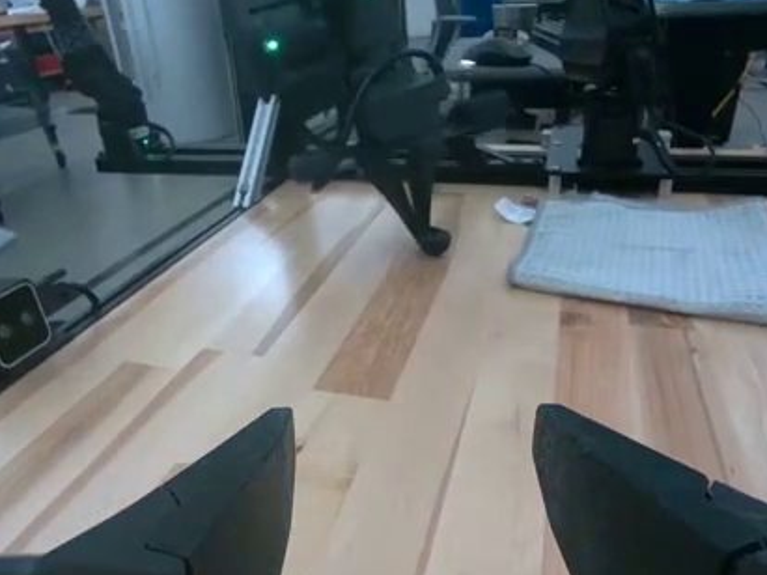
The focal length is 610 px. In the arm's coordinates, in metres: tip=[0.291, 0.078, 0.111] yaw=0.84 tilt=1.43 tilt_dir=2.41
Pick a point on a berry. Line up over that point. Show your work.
Berry: at (435, 241)
Spot straight below the gripper: below the picture
Gap right in the picture ≈ 0.052 m
Gap up in the picture ≈ 0.390 m
Picture right, in the arm's axes = (cos(yaw), sin(yaw)) = (cos(0.84), sin(0.84)) = (0.667, 0.745)
Picture up, in the arm's axes = (-sin(yaw), cos(yaw)) = (-0.745, 0.667)
Move = gap right * picture right + gap up * picture up = 0.052 * (0.667, 0.745) + 0.390 * (-0.745, 0.667) = (-0.256, 0.299) m
Target = tip + move = (0.291, 0.078) + (-0.256, 0.299) = (0.035, 0.377) m
Distance to move = sqrt((-0.256)^2 + 0.299^2) = 0.394 m
Lined up already (within 0.02 m)? 0.394 >= 0.02, so no
